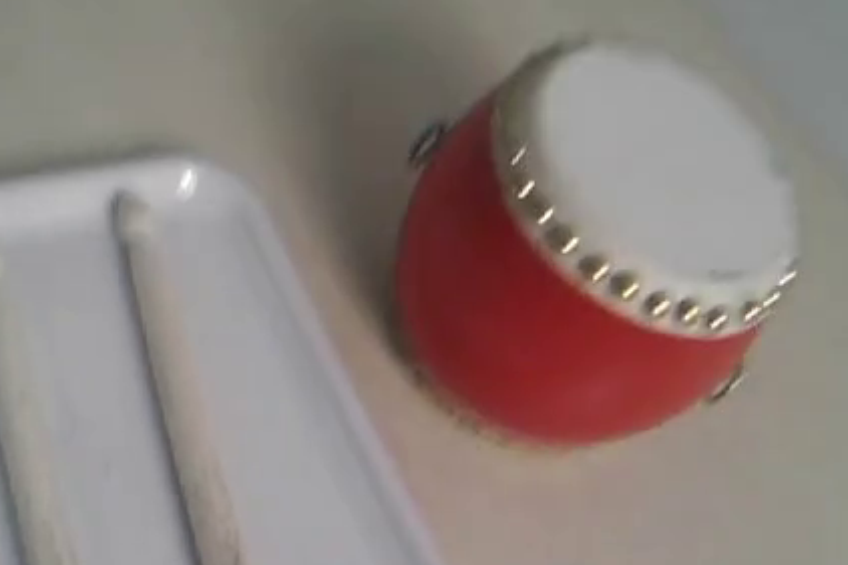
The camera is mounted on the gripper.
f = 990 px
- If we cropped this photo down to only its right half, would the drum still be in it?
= yes
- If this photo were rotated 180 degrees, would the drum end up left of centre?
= yes
